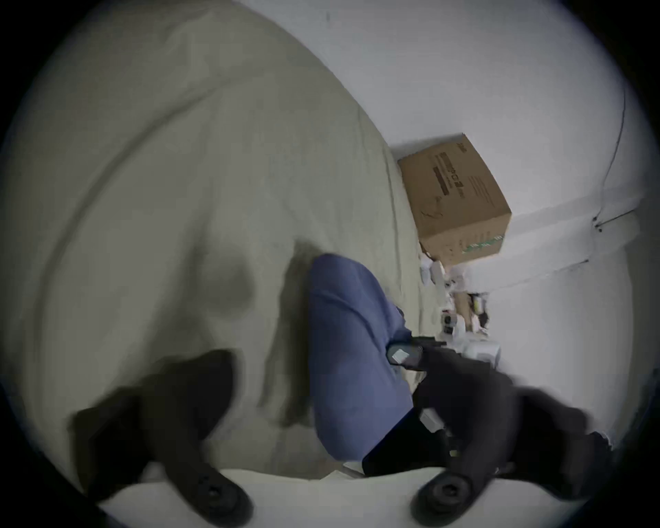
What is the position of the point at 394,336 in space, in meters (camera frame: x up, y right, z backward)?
(-0.112, 0.100, -0.285)

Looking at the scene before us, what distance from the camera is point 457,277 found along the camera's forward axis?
1.36 m

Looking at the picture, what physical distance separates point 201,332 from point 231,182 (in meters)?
0.12

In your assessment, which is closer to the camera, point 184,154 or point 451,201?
point 184,154

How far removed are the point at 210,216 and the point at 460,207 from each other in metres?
1.01

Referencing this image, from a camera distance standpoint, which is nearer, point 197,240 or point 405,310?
point 197,240

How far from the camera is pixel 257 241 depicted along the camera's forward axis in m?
0.16

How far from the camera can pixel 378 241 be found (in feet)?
1.26

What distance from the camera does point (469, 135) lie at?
82.4cm

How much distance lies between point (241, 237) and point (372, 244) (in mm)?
260

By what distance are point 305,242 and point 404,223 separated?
0.56 m

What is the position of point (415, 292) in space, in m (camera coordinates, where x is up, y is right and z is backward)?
(-0.083, 0.258, -0.558)

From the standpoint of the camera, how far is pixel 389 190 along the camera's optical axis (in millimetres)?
602

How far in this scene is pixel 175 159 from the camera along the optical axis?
103 millimetres

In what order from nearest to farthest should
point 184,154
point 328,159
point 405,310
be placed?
1. point 184,154
2. point 328,159
3. point 405,310

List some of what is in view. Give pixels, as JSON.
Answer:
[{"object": "shirt", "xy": [350, 338]}]

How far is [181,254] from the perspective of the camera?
0.335 ft

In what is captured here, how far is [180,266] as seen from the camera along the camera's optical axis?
0.10m
